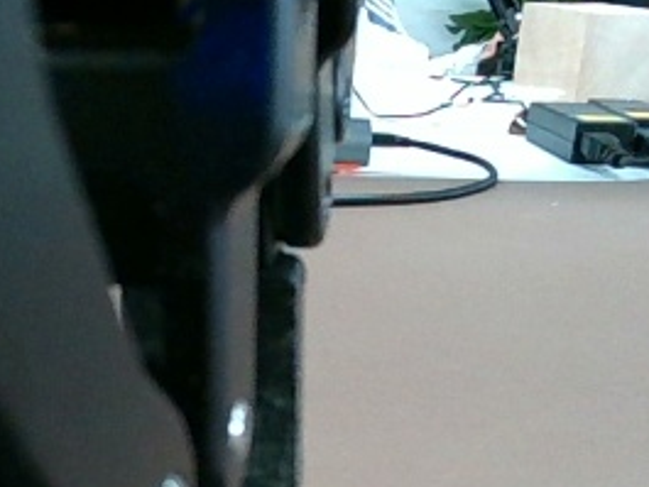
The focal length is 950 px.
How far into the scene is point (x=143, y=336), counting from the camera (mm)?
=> 85
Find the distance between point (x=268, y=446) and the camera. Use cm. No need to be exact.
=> 13
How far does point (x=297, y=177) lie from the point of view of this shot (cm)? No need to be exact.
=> 12
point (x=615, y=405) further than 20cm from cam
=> yes
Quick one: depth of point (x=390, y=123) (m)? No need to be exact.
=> 0.86
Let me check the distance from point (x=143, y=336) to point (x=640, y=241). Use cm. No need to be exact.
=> 44
